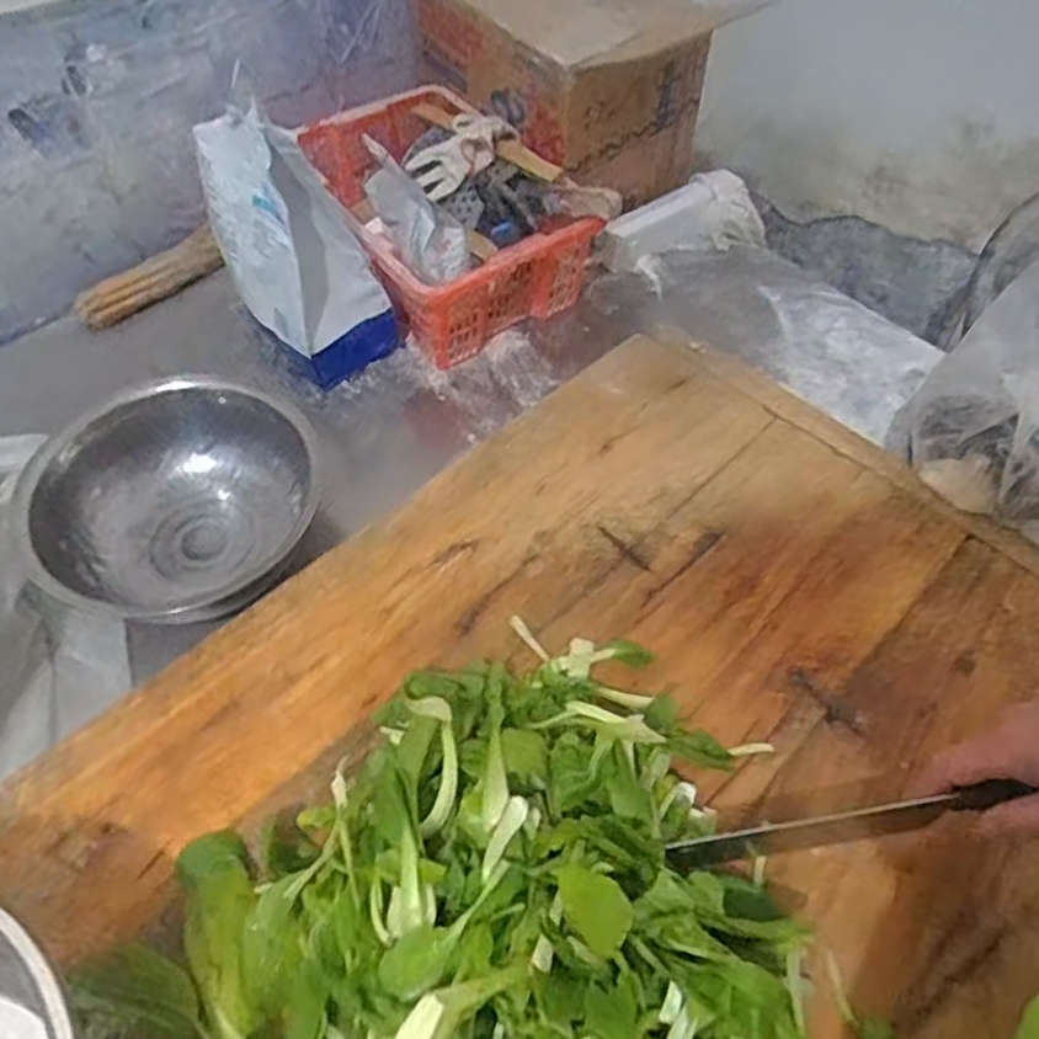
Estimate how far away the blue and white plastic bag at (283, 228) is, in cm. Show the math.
Opposite edges: (220, 115), (357, 373)
Real size ~ 31.3 cm
Apparent size = sqrt((357 - 220)**2 + (373 - 115)**2) = 292 px
Focal length ~ 790 px
Depth = focal length * real size / apparent size = 790 * 31.3 / 292 = 84.7 cm
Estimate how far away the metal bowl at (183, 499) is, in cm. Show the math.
Opposite edges: (11, 499), (319, 499)
Real size ~ 28.3 cm
Apparent size = 319 - 11 = 308 px
Depth = focal length * real size / apparent size = 790 * 28.3 / 308 = 72.6 cm
